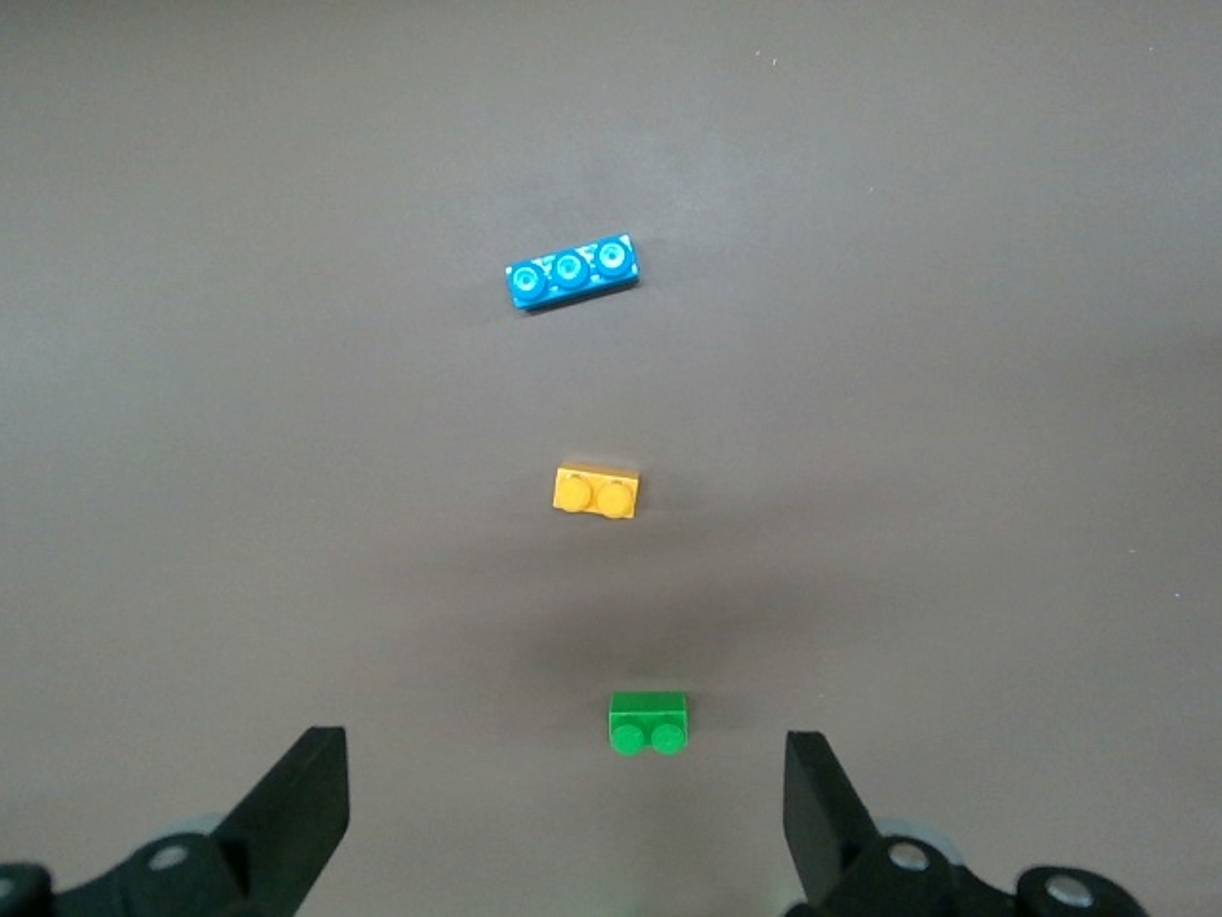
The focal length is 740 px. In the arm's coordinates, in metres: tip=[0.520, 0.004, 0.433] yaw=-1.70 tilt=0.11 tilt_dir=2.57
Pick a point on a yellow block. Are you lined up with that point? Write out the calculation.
Yellow block: at (587, 488)
Spot straight below the gripper: (630, 442)
Offset right in the image ≈ -0.033 m
Offset up in the image ≈ -0.028 m
Image right, in the arm's axes = (cos(yaw), sin(yaw)) = (cos(-1.70), sin(-1.70)) = (-0.129, -0.992)
Image up, in the arm's axes = (-sin(yaw), cos(yaw)) = (0.992, -0.129)
Move = offset right * image right + offset up * image up = -0.033 * (-0.129, -0.992) + (-0.028) * (0.992, -0.129) = (-0.024, 0.036) m
Goal = tip + move = (0.520, 0.004) + (-0.024, 0.036) = (0.496, 0.040) m
Distance to move = sqrt((-0.024)^2 + 0.036^2) = 0.043 m
Lined up (within 0.02 m)? 0.043 >= 0.02, so no
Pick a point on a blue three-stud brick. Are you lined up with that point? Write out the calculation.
Blue three-stud brick: at (600, 266)
Spot straight below the gripper: (630, 442)
Offset right in the image ≈ -0.018 m
Offset up in the image ≈ 0.134 m
Image right, in the arm's axes = (cos(yaw), sin(yaw)) = (cos(-1.70), sin(-1.70)) = (-0.129, -0.992)
Image up, in the arm's axes = (-sin(yaw), cos(yaw)) = (0.992, -0.129)
Move = offset right * image right + offset up * image up = -0.018 * (-0.129, -0.992) + 0.134 * (0.992, -0.129) = (0.135, 0.001) m
Goal = tip + move = (0.520, 0.004) + (0.135, 0.001) = (0.655, 0.005) m
Distance to move = sqrt(0.135^2 + 0.001^2) = 0.135 m
Lined up (within 0.02 m)? 0.135 >= 0.02, so no
